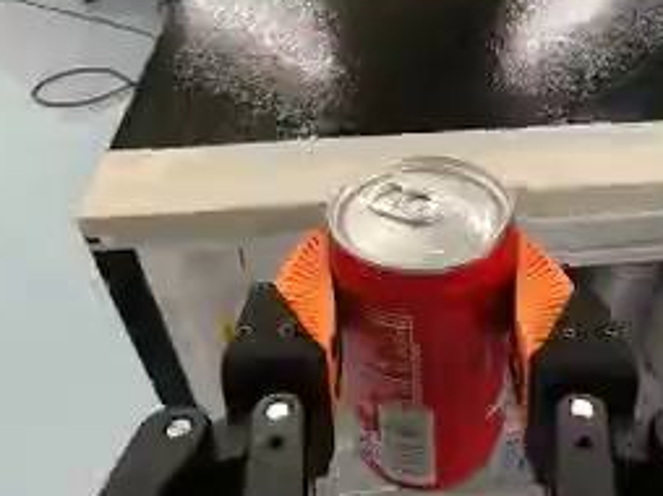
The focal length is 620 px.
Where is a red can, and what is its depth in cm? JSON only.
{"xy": [421, 231], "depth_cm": 17.4}
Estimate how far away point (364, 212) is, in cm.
17.9
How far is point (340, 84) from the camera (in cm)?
38.4
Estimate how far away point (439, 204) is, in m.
0.183
